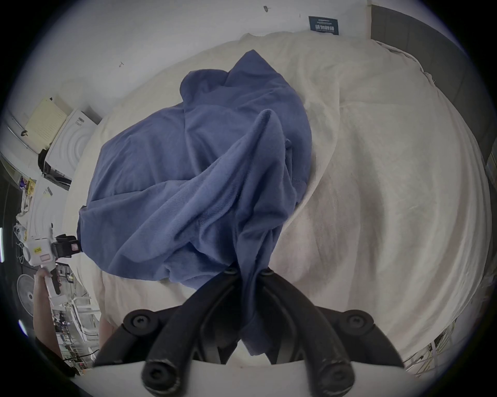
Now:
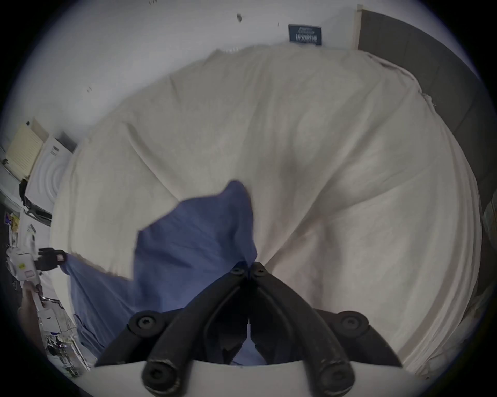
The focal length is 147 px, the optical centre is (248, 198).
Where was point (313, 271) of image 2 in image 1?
[348, 126]
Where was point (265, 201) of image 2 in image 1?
[307, 90]
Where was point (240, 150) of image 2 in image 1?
[285, 73]
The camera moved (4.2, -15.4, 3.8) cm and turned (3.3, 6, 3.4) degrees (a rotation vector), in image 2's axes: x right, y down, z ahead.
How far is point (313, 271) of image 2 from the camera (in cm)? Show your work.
Match in image 1: (348, 126)
Lens distortion: too large to triangulate
Depth ≈ 11.8 cm
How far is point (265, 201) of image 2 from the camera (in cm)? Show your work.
Match in image 1: (307, 90)
Lens distortion: too large to triangulate
Depth ≈ 14.3 cm
